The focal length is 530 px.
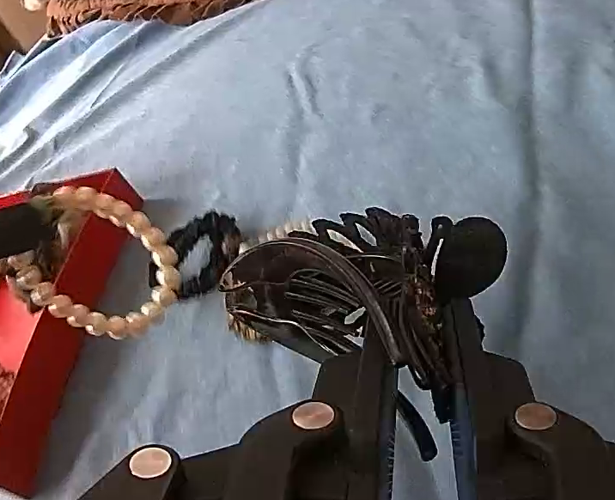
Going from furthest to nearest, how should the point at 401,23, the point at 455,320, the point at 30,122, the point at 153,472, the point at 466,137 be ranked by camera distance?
the point at 30,122, the point at 401,23, the point at 466,137, the point at 455,320, the point at 153,472

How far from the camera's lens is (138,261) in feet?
1.132

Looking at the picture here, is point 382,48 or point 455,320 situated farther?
point 382,48

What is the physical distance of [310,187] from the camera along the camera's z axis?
0.306m

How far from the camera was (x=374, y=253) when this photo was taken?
0.136 meters

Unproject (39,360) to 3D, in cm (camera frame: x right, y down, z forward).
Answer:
(-16.7, 7.1, 29.1)

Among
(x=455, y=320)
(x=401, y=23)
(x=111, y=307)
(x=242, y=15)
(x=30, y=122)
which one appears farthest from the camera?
(x=30, y=122)

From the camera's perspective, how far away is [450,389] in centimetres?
9.7

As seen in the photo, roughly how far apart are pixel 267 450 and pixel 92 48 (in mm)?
703

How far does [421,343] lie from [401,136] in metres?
0.207

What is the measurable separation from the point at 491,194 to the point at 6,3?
56.28 inches

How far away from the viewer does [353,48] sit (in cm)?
37.2

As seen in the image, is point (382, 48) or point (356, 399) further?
point (382, 48)

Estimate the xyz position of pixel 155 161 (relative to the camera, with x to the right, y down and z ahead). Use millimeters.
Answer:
(-126, -68, 413)

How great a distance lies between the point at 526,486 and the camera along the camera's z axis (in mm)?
69

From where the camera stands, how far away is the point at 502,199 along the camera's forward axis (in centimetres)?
23.6

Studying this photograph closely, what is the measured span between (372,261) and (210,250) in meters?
0.185

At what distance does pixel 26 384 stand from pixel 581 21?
40.9cm

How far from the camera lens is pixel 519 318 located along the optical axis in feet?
0.656

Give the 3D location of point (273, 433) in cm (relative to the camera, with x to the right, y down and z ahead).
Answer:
(-0.6, 3.0, 8.2)

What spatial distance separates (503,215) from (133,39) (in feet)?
1.774

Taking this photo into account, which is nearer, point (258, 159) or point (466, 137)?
point (466, 137)

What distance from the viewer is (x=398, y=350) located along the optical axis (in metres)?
0.102
